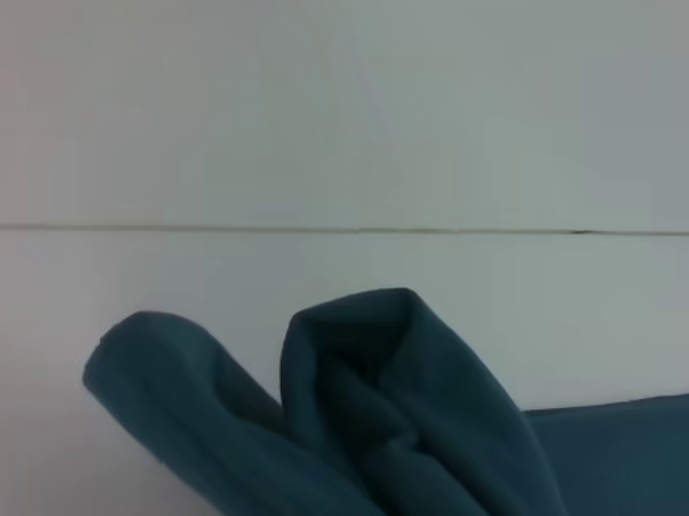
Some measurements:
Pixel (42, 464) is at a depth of 284 millimeters.
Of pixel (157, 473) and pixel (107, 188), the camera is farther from pixel (107, 188).
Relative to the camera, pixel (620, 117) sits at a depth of 620 millimeters.
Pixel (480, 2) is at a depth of 649 millimeters.
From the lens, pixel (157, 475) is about 297 millimeters away.
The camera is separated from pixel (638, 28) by 747 millimeters.
